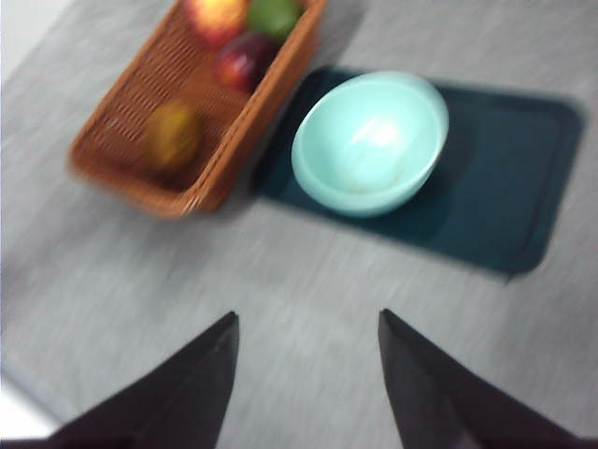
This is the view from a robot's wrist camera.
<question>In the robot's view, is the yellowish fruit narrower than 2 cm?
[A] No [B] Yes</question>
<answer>A</answer>
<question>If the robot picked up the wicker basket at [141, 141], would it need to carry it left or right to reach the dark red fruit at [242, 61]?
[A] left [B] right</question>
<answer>B</answer>
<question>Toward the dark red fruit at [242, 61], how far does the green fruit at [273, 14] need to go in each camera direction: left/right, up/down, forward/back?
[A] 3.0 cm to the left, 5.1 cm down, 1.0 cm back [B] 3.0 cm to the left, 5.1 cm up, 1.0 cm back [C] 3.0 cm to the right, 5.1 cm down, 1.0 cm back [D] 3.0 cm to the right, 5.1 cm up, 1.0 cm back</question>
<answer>A</answer>
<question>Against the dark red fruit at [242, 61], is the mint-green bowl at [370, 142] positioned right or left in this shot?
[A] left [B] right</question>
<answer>B</answer>
